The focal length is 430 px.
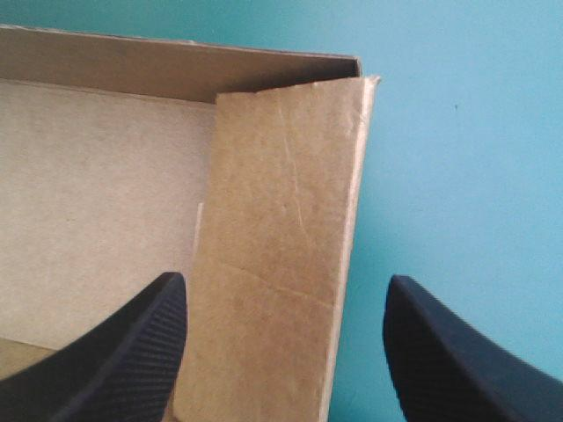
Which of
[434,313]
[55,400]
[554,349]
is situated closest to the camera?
[55,400]

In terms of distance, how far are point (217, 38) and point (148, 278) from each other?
0.163 m

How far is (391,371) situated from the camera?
115mm

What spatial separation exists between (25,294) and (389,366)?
10.25 inches

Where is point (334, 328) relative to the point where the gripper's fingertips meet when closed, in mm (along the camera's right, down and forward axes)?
(19, 19, 41)

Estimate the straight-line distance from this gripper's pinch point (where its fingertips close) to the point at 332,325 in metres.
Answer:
0.048

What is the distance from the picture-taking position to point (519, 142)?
25.7 centimetres

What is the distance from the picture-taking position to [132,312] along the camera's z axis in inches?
3.71

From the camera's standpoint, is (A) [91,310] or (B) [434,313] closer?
(B) [434,313]

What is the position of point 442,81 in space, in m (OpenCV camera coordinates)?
(0.098, -0.066, 0.265)

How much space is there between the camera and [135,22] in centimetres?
30.1

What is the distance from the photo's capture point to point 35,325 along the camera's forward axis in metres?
0.286

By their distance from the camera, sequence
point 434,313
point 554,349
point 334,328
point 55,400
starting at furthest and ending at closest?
point 554,349, point 334,328, point 434,313, point 55,400

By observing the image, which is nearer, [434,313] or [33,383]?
[33,383]

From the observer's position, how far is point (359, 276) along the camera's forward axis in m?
0.270

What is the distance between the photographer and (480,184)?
260 mm

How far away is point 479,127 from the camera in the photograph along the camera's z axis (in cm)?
26.1

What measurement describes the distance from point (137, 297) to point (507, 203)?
22.8 cm

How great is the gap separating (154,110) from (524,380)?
25.6 cm

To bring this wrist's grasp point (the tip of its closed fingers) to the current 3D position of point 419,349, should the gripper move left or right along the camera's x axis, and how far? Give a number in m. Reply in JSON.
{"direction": "right", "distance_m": 0.029}

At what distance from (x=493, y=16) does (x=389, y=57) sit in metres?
0.064

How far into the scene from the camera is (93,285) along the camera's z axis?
0.924ft

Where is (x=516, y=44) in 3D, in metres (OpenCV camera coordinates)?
(0.139, -0.086, 0.258)

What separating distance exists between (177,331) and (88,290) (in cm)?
19.8

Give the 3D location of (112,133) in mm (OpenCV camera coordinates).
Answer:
(-109, -37, 284)

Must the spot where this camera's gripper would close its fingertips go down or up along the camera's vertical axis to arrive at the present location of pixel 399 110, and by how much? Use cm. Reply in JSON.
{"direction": "up", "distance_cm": 8.2}
